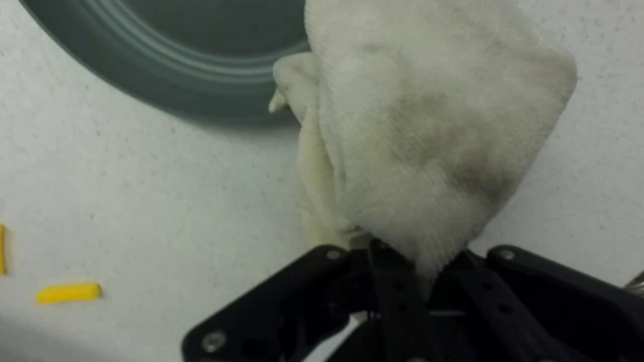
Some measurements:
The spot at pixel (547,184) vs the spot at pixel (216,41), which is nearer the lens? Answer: Looks like the spot at pixel (216,41).
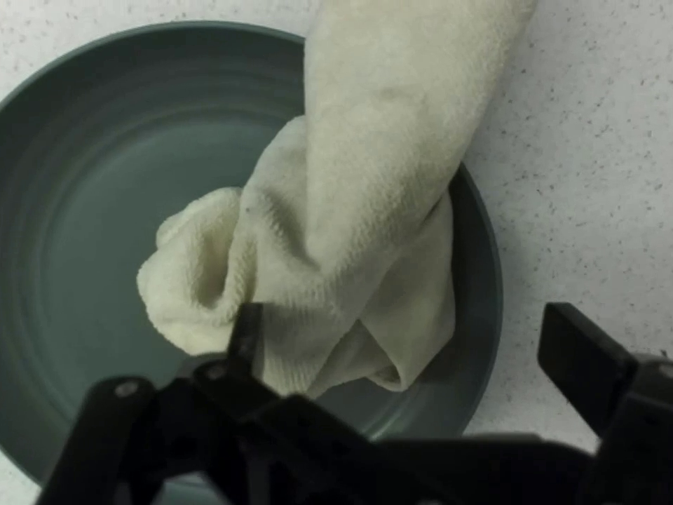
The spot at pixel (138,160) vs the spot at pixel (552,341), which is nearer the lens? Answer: Looks like the spot at pixel (552,341).
